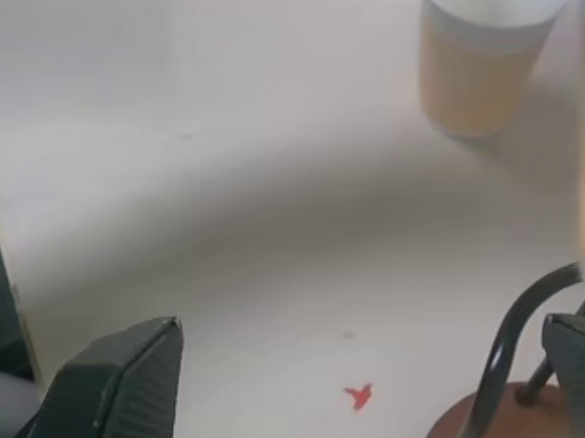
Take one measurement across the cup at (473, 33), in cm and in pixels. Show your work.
Actual span ≈ 6.0 cm
Opposite edges: (421, 33), (546, 33)
Apparent span = 546 − 421 = 125 px
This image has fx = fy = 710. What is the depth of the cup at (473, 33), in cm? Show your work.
Distance from the camera = focal length × actual span / apparent span = 710 × 6.0 / 125 = 34.1 cm
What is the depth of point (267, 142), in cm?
39.5
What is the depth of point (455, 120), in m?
0.392
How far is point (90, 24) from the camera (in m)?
0.447
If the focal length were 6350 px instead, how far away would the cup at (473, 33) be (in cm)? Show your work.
Distance from the camera = focal length × actual span / apparent span = 6350 × 6.0 / 125 = 304.8 cm
